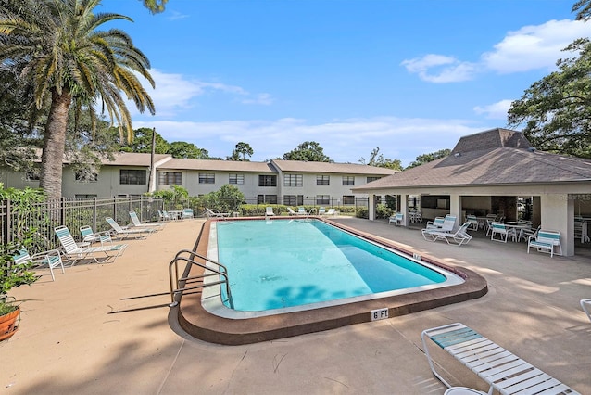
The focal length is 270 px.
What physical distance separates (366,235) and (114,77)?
38.7 ft

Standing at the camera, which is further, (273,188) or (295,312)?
(273,188)

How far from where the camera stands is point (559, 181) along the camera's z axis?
8.34 metres

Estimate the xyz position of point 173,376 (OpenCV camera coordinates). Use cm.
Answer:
(-128, 188, 281)

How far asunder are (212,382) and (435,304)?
12.2 feet

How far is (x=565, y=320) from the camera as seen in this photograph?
4.15 meters

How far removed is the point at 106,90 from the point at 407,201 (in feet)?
53.3

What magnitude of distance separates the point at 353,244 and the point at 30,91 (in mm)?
15522

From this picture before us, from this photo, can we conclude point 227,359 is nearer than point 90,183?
Yes

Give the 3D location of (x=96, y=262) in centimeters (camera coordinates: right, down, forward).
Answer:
(-531, 174, 716)

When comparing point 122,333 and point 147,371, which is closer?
point 147,371

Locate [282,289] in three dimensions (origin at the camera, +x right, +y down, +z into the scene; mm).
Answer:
(-331, 2266, 6590)

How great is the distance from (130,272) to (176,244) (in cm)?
371

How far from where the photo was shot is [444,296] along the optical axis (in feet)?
15.4

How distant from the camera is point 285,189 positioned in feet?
95.1

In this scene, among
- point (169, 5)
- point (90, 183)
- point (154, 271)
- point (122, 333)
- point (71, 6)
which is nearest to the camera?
point (122, 333)

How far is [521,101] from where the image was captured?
62.6ft

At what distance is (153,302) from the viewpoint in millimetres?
4694

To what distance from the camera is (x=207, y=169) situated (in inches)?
1064

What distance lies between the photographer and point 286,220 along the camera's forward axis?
19284mm

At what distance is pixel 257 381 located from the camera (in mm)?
2736

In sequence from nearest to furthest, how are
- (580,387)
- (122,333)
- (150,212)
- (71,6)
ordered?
1. (580,387)
2. (122,333)
3. (71,6)
4. (150,212)

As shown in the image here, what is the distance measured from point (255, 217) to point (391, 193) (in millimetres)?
9321
